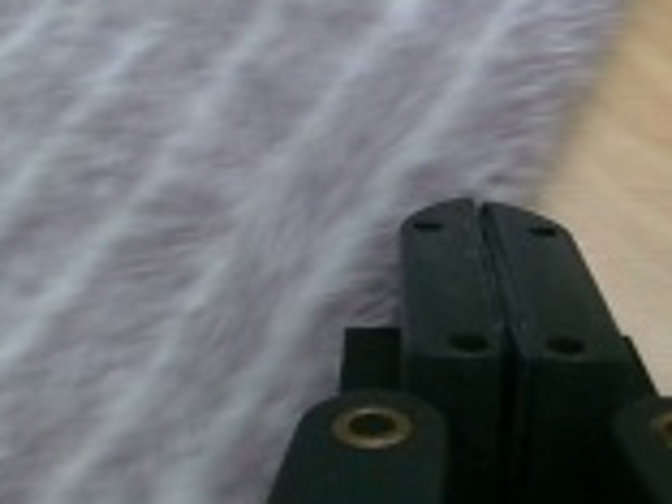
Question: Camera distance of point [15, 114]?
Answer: About 11.1 centimeters

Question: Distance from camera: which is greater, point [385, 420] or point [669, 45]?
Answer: Point [669, 45]

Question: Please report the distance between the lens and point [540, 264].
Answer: About 8.6 centimeters

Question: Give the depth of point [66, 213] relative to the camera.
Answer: About 10.5 centimeters

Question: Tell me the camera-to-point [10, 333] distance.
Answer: About 10.0 centimeters

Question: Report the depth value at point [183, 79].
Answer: About 11.2 centimeters

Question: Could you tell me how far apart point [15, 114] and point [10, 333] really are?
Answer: About 2.7 centimeters

